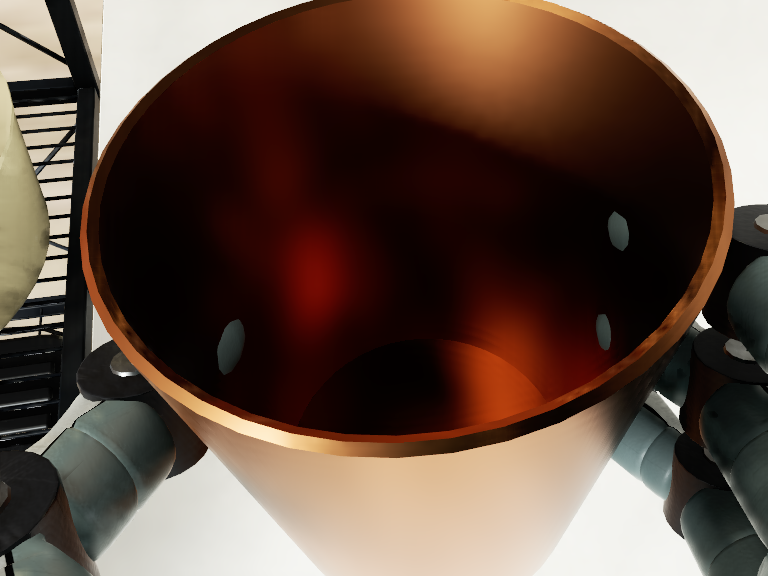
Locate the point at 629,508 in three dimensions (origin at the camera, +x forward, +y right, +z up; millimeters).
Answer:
(292, 100, -89)

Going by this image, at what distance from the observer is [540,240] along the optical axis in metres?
0.126

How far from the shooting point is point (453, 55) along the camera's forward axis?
0.355ft

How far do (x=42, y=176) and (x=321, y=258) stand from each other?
1.672 meters

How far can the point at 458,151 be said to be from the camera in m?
0.122

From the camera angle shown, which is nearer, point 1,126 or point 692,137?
point 692,137

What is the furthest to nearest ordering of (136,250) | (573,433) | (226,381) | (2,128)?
(2,128) > (226,381) > (136,250) > (573,433)

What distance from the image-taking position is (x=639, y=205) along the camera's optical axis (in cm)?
9.8

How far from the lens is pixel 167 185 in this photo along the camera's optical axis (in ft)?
0.321

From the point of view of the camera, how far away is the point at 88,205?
0.081 metres

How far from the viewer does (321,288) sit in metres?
0.141

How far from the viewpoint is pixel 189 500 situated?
283mm

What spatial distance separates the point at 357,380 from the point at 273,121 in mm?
67

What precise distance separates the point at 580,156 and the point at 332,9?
4.2cm

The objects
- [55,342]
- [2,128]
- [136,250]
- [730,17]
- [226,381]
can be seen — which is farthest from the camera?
[55,342]

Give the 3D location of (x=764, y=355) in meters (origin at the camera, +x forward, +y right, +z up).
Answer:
(0.081, 0.043, -0.008)

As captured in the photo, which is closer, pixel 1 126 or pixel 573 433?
pixel 573 433

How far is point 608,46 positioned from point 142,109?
6.0 cm

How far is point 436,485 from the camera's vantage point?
0.067m

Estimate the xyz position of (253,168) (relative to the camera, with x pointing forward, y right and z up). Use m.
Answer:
(0.113, -0.021, 0.019)

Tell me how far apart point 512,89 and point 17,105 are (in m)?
0.694

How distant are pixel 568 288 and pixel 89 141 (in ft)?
1.974

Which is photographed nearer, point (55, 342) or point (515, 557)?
point (515, 557)
